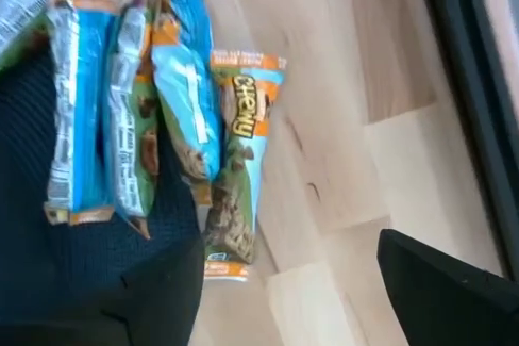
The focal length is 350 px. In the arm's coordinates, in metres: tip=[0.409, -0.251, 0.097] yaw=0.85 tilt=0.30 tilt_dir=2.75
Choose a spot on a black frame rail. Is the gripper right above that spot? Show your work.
Black frame rail: pixel (482, 117)
Spot straight below the gripper: (301, 207)
Offset right in the image ~ 0.095 m
Offset up in the image ~ 0.051 m
Image right, in the arm's axes = (cos(yaw), sin(yaw)) = (cos(0.85), sin(0.85)) = (0.660, 0.751)
Image up, in the arm's axes = (-sin(yaw), cos(yaw)) = (-0.751, 0.660)
Move = offset right * image right + offset up * image up = 0.095 * (0.660, 0.751) + 0.051 * (-0.751, 0.660) = (0.024, 0.105) m
New position = tip + move = (0.409, -0.251) + (0.024, 0.105) = (0.433, -0.146) m
Distance to move = sqrt(0.024**2 + 0.105**2) = 0.108 m
Lined up (within 0.02 m)? 0.108 >= 0.02, so no
